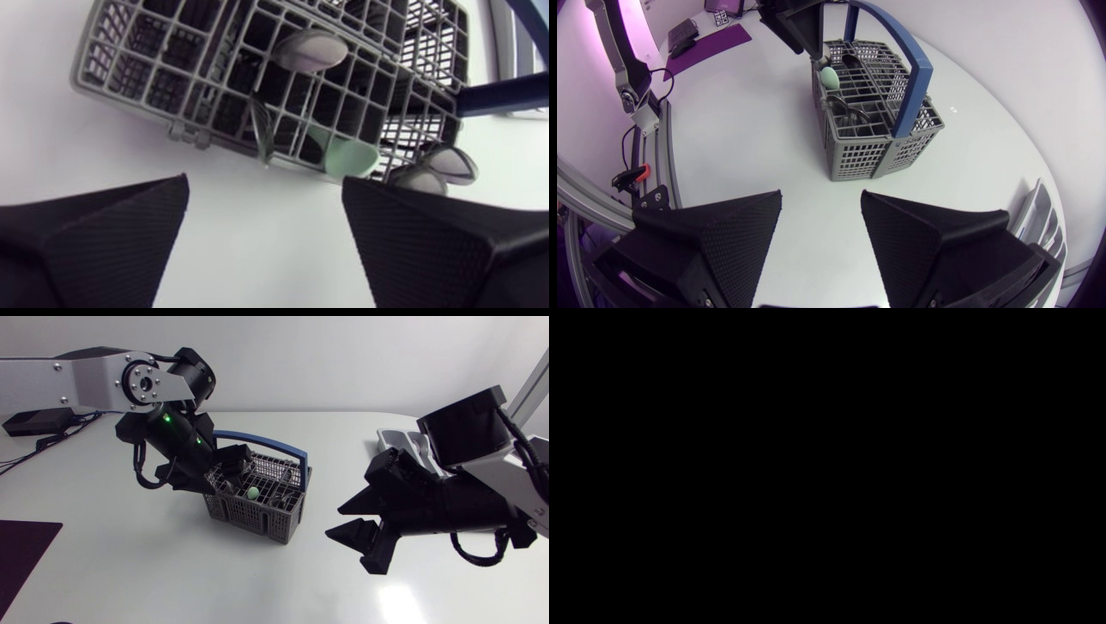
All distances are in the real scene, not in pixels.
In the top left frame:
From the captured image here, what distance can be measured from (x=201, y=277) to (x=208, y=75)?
0.20 meters

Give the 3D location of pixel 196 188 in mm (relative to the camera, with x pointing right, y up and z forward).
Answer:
(-64, -29, 251)

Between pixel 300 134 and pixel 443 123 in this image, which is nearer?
pixel 300 134

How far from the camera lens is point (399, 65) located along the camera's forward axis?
0.538ft

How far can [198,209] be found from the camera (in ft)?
0.83

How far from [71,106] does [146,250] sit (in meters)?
0.19

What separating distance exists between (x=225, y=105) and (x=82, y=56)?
66 mm

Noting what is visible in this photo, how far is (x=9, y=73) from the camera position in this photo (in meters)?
0.19

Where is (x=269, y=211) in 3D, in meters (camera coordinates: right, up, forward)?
(-0.004, -0.050, 0.275)

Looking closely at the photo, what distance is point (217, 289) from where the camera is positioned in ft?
0.87

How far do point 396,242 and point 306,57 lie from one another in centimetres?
8.1

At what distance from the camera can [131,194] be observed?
7.7 centimetres

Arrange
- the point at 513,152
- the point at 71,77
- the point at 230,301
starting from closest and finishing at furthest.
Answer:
the point at 71,77 < the point at 230,301 < the point at 513,152

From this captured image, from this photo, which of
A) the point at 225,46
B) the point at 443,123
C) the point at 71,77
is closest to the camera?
the point at 71,77

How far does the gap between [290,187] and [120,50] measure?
196 mm

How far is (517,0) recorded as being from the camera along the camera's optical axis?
6.7cm

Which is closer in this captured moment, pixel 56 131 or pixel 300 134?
pixel 300 134

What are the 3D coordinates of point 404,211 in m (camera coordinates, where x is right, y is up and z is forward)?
(0.032, -0.015, 0.074)

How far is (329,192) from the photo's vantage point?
29.3 centimetres

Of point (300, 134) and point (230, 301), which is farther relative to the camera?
point (230, 301)

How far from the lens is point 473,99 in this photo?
0.553 ft

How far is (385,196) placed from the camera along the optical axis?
0.08m

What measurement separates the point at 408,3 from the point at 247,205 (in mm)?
199
